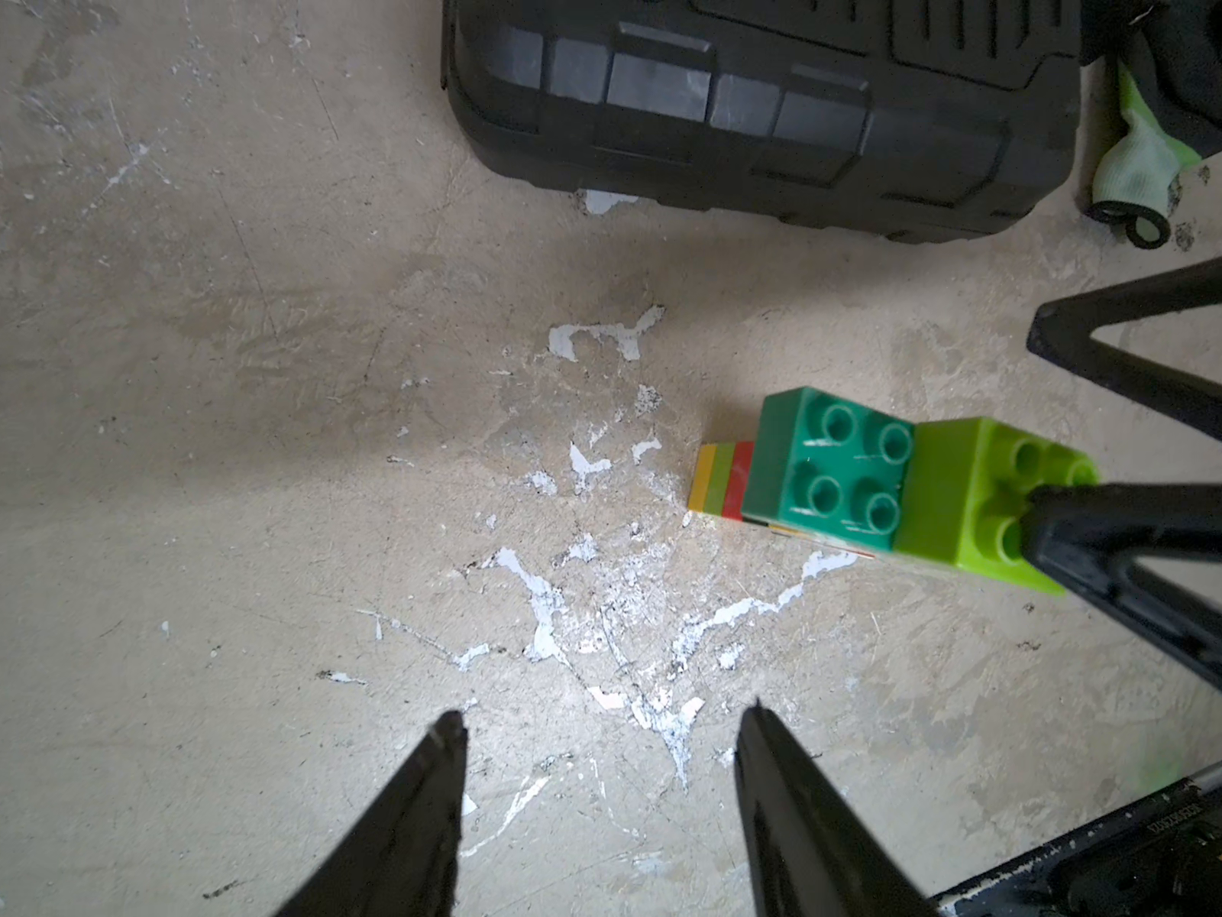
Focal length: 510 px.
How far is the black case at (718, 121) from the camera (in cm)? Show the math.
Real size ≈ 26.2 cm
Endpoints: (458, 121), (1077, 121)
Apparent size = 1077 - 458 = 619 px
Depth = focal length × real size / apparent size = 510 × 26.2 / 619 = 21.6 cm
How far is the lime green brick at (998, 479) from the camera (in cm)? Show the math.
Real size ≈ 3.0 cm
Endpoints: (974, 571), (1013, 427)
Apparent size = √((1013 - 974)² + (571 - 427)²) = 149 px
Depth = focal length × real size / apparent size = 510 × 3.0 / 149 = 10.3 cm
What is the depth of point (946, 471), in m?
0.116
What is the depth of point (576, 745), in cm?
24.1
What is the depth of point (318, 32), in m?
0.224
